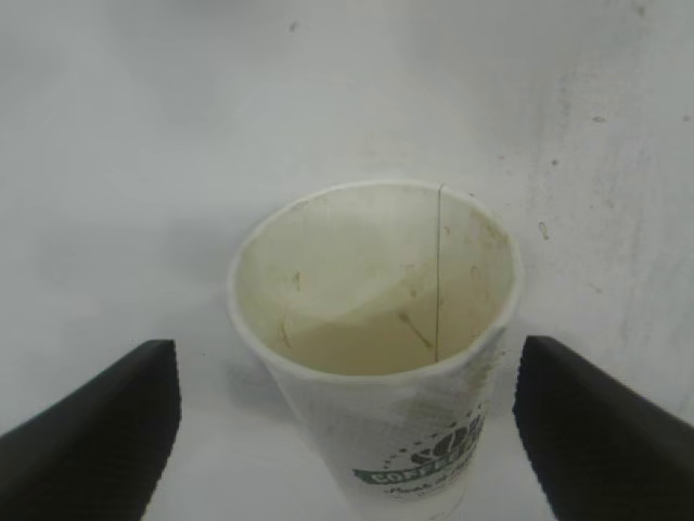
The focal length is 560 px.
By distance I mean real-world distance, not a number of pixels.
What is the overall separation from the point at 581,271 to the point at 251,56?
0.14 meters

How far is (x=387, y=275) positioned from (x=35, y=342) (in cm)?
21.5

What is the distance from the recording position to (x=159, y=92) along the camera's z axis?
0.20m

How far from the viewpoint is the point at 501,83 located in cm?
18.0

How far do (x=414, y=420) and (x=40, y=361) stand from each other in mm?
261

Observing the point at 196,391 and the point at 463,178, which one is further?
the point at 196,391

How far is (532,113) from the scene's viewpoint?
184mm

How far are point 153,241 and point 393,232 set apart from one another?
4.15 inches

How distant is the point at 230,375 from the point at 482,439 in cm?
13.1

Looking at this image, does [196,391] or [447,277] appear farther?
[196,391]

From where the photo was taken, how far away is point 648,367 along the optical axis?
23.3cm

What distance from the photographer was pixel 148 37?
7.35 inches

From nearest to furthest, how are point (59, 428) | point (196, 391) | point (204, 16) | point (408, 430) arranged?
point (59, 428), point (408, 430), point (204, 16), point (196, 391)

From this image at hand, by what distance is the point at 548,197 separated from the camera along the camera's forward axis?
201 mm

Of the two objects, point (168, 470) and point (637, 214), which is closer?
point (637, 214)

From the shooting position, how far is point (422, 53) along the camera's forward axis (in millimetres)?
179

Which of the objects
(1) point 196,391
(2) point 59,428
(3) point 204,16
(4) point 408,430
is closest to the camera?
(2) point 59,428

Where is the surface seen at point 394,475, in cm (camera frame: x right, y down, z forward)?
(1.2, 6.7, 16.3)

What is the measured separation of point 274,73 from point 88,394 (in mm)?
126

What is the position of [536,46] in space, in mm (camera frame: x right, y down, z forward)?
(55, -60, 169)

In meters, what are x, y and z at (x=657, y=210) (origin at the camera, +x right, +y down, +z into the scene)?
(0.105, -0.013, 0.195)

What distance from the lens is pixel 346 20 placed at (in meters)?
0.18

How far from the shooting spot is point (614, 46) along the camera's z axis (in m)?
0.16
